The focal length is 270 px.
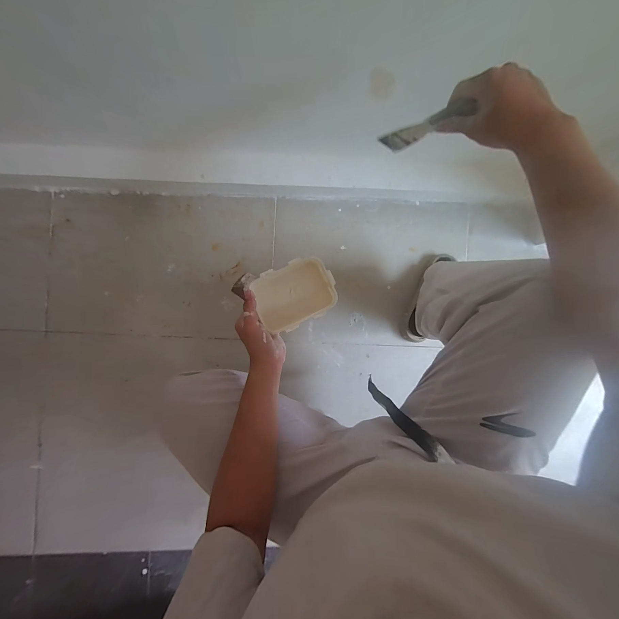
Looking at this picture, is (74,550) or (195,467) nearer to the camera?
(195,467)

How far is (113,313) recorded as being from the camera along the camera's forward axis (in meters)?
0.748

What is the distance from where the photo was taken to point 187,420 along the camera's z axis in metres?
0.462

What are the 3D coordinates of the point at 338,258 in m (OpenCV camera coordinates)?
(0.085, -0.150, 0.804)

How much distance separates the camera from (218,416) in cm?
49.3

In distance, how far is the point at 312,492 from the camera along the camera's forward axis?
1.454 ft

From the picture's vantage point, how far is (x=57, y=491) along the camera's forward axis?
734 mm

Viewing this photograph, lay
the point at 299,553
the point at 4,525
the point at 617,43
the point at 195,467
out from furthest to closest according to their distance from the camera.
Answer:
the point at 4,525 > the point at 617,43 > the point at 195,467 > the point at 299,553

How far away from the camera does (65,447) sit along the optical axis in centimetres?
74.0

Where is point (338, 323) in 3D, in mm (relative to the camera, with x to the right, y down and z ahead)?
(88, 43, 813)

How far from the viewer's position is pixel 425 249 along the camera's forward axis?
837 millimetres

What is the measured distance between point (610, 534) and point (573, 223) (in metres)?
0.278

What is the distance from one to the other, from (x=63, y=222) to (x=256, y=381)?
0.724m

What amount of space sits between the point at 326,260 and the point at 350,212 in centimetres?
16.3

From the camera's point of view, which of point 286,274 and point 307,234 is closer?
point 286,274

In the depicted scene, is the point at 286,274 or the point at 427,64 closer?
the point at 286,274

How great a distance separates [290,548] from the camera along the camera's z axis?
29.1 centimetres

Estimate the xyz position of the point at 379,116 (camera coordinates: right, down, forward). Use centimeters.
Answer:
(17.9, -49.5, 69.5)

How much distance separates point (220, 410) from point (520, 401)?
46.2cm

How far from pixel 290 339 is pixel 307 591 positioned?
587mm

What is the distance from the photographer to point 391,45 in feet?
2.298

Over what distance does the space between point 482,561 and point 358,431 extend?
0.303m

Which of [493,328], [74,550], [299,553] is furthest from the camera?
[74,550]
